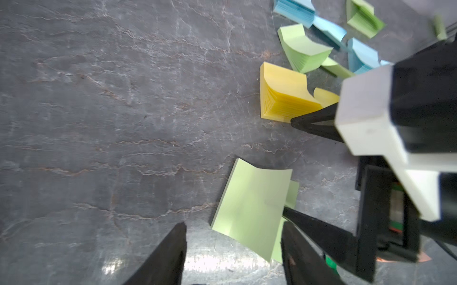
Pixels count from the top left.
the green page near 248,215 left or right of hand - right
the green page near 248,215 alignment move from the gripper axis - 0.019 m right / 0.055 m down
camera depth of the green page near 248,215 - 0.170 m
